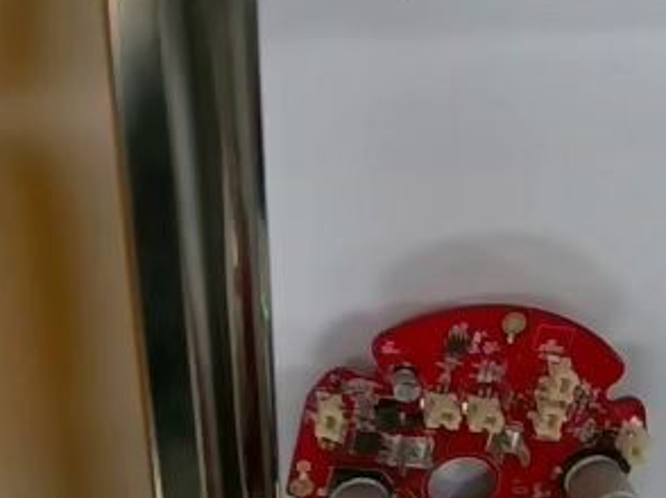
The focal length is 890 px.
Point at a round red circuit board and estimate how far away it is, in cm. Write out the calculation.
Pixel: (465, 447)
Opposite edges: (295, 445), (644, 445)
Size in the image = 644 - 295 = 349 px
True size ≈ 9.1 cm
Distance = focal length * true size / size in the image = 890 * 9.1 / 349 = 23.2 cm
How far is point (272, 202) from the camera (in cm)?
21.4
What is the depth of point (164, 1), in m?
0.176
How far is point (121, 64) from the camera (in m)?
0.175
